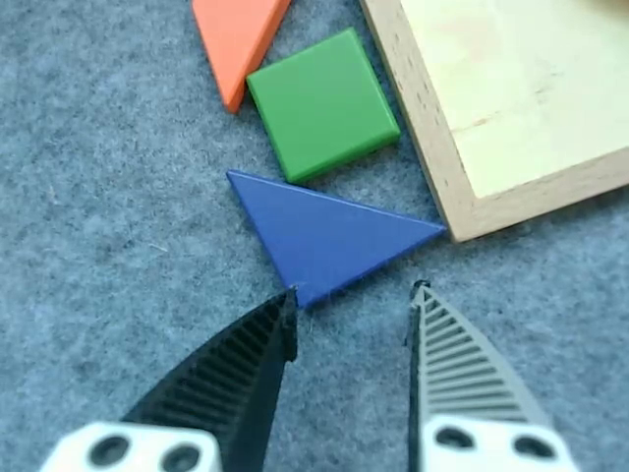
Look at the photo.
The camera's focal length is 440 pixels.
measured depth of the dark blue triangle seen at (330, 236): 12 cm
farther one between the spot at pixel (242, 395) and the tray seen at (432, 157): the tray seen at (432, 157)
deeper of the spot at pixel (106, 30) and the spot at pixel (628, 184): the spot at pixel (106, 30)
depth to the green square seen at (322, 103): 13 cm
